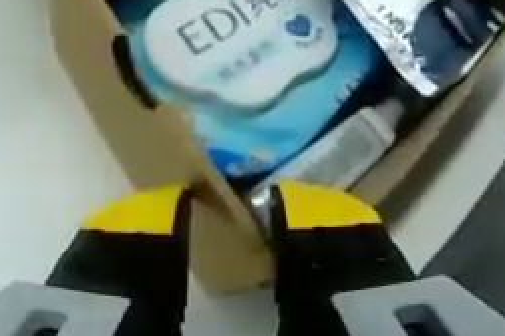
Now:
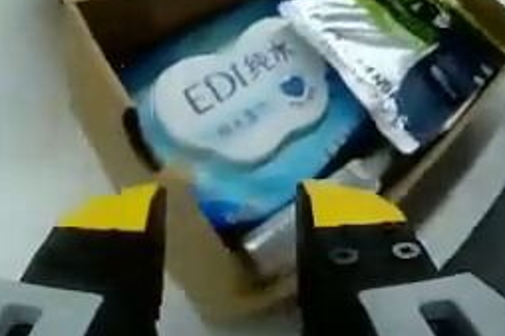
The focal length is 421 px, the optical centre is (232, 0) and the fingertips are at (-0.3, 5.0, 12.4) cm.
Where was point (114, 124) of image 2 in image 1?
[102, 59]
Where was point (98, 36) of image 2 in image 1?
out of view
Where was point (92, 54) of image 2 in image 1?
out of view
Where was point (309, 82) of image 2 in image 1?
[315, 22]
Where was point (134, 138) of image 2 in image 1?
[124, 72]
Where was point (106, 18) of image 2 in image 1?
out of view
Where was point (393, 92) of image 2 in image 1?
[407, 32]
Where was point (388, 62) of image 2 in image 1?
[400, 1]
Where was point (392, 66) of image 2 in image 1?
[404, 5]
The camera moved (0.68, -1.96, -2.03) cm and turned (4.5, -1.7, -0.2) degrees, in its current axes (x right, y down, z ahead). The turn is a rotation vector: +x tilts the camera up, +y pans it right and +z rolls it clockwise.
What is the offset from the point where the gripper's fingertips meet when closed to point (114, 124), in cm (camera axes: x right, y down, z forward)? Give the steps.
Match in image 1: (102, 59)
Lens distortion: too large to triangulate
Depth ≈ 17.0 cm
Right of the camera ≈ -5.1 cm
Down from the camera ≈ 5.3 cm
From the fingertips = (right, down, depth) - fingertips = (-5.1, 5.3, 17.0) - (-0.3, 5.0, 12.4) = (-4.8, 0.3, 4.6) cm
Between the fingers? no
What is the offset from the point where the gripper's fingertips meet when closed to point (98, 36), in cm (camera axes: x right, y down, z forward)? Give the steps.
Match in image 1: out of view, so can't triangulate
Depth ≈ 21.1 cm
Right of the camera ≈ -7.0 cm
Down from the camera ≈ 1.9 cm
From the fingertips = (right, down, depth) - fingertips = (-7.0, 1.9, 21.1) - (-0.3, 5.0, 12.4) = (-6.7, -3.1, 8.7) cm
Between the fingers? no
